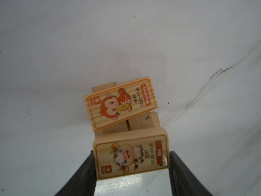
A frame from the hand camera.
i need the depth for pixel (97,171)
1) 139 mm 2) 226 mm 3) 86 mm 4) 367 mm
3

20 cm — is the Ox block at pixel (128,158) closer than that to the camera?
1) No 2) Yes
2

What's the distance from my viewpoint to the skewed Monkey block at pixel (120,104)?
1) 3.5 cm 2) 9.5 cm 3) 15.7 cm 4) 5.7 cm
2

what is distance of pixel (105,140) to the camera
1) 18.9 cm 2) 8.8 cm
2

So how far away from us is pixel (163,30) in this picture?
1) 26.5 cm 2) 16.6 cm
2

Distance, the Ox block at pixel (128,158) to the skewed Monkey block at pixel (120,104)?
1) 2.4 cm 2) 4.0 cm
2

